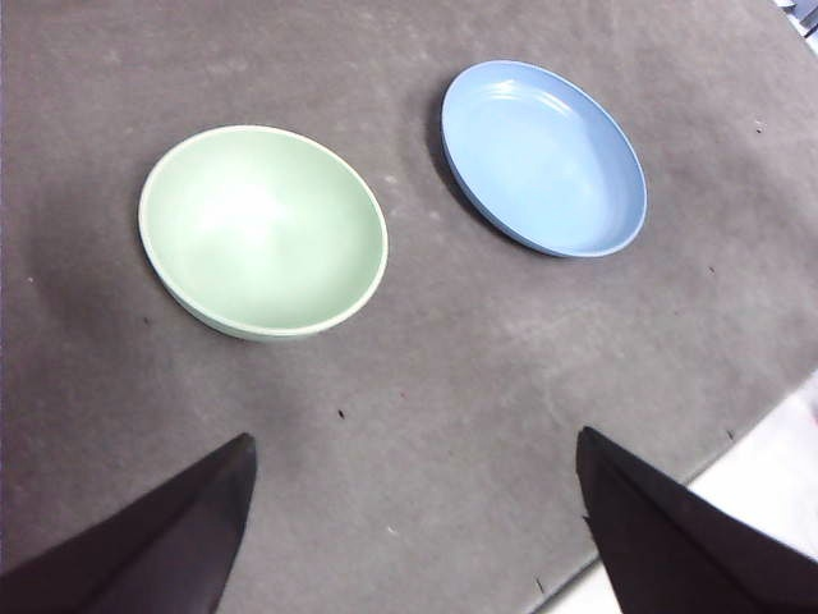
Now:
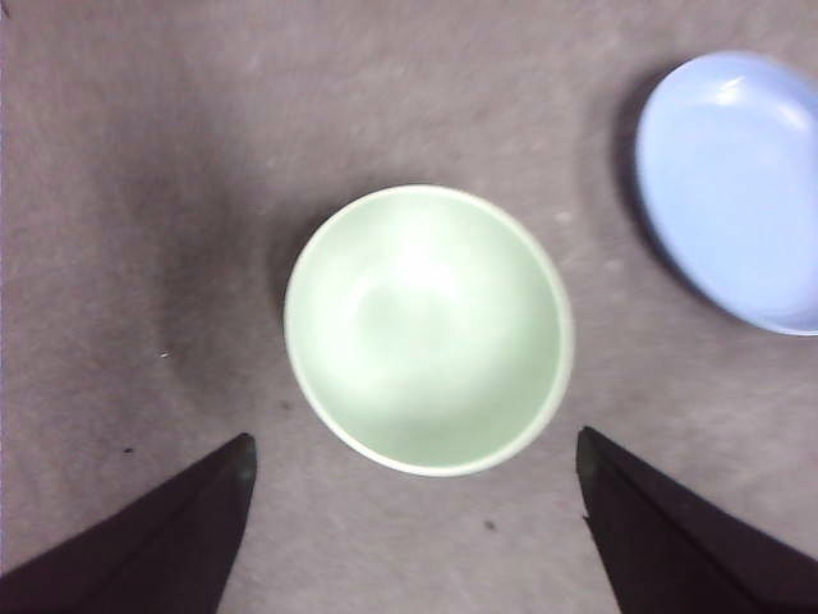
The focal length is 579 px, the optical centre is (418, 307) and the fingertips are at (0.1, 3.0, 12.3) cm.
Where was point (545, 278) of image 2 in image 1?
[369, 198]
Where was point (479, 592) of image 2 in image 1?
[335, 467]
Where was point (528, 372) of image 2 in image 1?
[359, 273]
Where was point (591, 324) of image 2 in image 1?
[418, 258]
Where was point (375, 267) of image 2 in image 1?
[220, 196]
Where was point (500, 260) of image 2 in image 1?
[329, 186]
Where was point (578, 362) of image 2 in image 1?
[409, 286]
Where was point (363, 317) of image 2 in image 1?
[212, 241]
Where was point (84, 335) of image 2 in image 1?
out of view
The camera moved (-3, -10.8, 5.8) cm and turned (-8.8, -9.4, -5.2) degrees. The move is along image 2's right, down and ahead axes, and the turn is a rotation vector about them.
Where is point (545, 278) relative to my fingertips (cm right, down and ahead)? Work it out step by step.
Same point in image 1: (369, 198)
Lens distortion: small
With the camera's turn undone = (369, 198) rotated by (8.8, 9.4, 5.2) degrees = (479, 102)
Parallax in y = 102 − 278 = -176 px
Pixels from centre = 102 − 307 = -205 px
Depth = (focal length × move down − pixels from centre × move ahead) / parallax = (579 × (-10.8) − (-205) × 5.8) / (-176) = (-6253.2 − (-1189)) / (-176) = -5064.2 / (-176) = 28.8 cm
Right of the camera = (x − centre x) × depth / focal length = (545 − 418) × 28.8 / 579 = 6.3 cm
Down from the camera = (y − centre y) × depth / focal length = (278 − 307) × 28.8 / 579 = -1.4 cm
Offset = (right, down, depth) − fingertips = (6.3, -1.4, 28.8) − (0.1, 3.0, 12.3) = (6.2, -4.4, 16.5) cm
Between the fingers? no
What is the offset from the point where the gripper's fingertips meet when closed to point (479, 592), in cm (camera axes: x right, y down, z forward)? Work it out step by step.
Same point in image 1: (335, 467)
Lens distortion: small
With the camera's turn undone = (335, 467) rotated by (8.8, 9.4, 5.2) degrees = (422, 370)
Parallax in y = 370 − 592 = -222 px
Pixels from centre = 370 − 307 = 63 px
Depth = (focal length × move down − pixels from centre × move ahead) / parallax = (579 × (-10.8) − 63 × 5.8) / (-222) = (-6253.2 − 365.4) / (-222) = -6618.6 / (-222) = 29.8 cm
Right of the camera = (x − centre x) × depth / focal length = (479 − 418) × 29.8 / 579 = 3.1 cm
Down from the camera = (y − centre y) × depth / focal length = (592 − 307) × 29.8 / 579 = 14.7 cm
Offset = (right, down, depth) − fingertips = (3.1, 14.7, 29.8) − (0.1, 3.0, 12.3) = (3.0, 11.7, 17.5) cm
Between the fingers? no
